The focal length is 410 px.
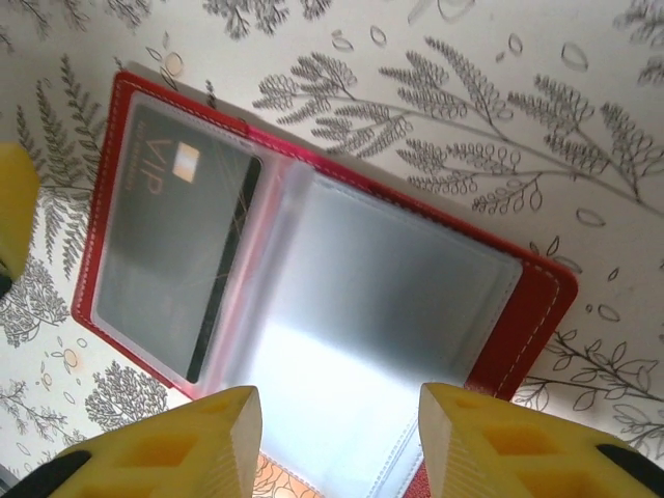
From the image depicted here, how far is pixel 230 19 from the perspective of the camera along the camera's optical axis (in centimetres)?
12.4

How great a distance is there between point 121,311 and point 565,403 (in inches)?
6.25

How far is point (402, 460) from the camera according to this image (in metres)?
0.126

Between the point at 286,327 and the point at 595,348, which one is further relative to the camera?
the point at 286,327

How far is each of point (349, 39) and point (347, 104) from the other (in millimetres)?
17

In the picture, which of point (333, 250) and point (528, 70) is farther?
point (333, 250)

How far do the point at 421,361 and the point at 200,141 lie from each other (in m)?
0.097

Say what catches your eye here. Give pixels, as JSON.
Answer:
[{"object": "clear sleeve", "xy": [384, 312]}]

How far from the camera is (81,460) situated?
62 millimetres

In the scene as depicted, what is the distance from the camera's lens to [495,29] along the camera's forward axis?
0.316 ft

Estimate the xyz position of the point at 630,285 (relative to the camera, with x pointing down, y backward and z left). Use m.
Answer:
(0.009, -0.094, -0.069)

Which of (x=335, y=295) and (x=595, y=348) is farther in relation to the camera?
(x=335, y=295)

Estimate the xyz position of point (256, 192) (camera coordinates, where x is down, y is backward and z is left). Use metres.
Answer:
(-0.018, -0.130, 0.025)

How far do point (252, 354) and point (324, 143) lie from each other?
0.076 metres

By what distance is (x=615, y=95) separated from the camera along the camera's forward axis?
0.089 metres

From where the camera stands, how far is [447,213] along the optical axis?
4.26 inches

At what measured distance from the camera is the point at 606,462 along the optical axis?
59mm

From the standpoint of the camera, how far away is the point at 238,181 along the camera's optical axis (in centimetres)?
13.2
